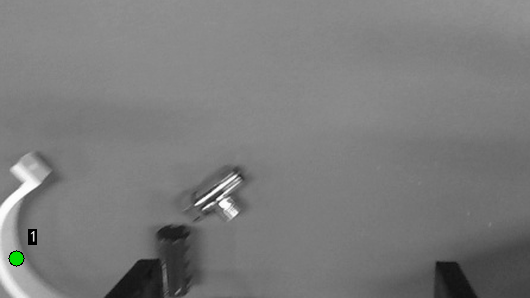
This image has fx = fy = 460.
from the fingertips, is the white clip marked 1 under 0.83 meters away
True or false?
True.
